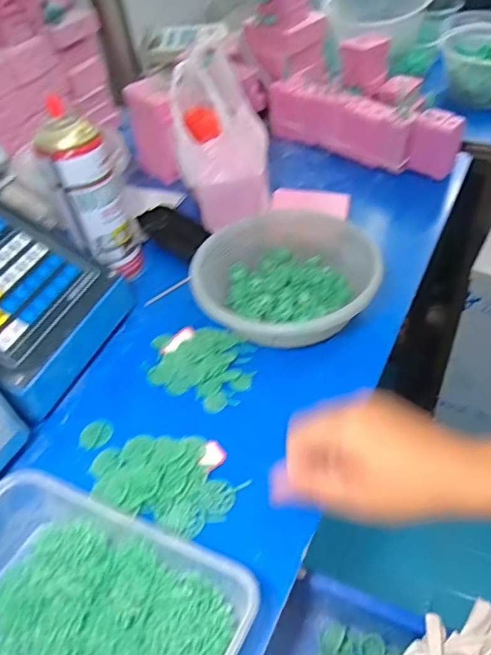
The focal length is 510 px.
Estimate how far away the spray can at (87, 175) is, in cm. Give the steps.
Endpoints: (50, 94), (126, 279)
True size ≈ 20.7 cm
Size in the image = √((126 − 50)² + (279 − 94)²) = 200 px
Depth = focal length × true size / size in the image = 510 × 20.7 / 200 = 52.8 cm
